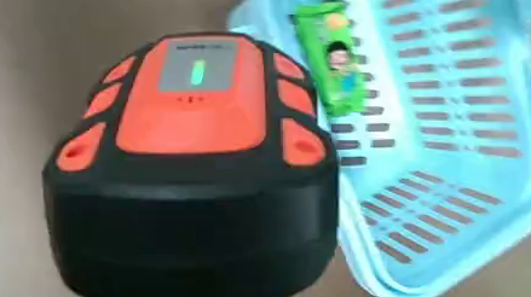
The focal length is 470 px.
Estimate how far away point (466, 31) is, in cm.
44.3
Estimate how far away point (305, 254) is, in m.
0.095
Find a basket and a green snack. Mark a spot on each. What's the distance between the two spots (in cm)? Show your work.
Basket: at (454, 156), depth ≈ 53.5 cm
Green snack: at (322, 24), depth ≈ 48.9 cm
Offset in the image plane ≈ 20.9 cm
Depth offset = 53.5 - 48.9 = 4.6 cm
Distance = √(offset in the image plane² + depth offset²) = √(20.9² + 4.6²) = 21.4 cm
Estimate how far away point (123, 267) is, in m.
0.091
